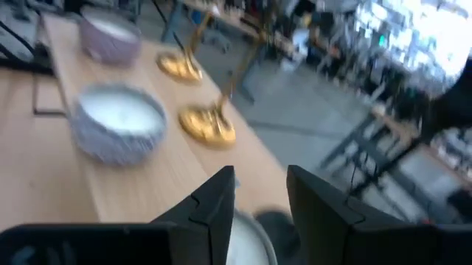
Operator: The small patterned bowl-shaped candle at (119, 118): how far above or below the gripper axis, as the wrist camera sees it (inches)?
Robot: 0.3 in up
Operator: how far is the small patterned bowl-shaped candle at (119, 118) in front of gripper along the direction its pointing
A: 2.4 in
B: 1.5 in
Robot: A
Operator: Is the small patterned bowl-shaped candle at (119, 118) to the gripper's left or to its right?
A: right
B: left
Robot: B
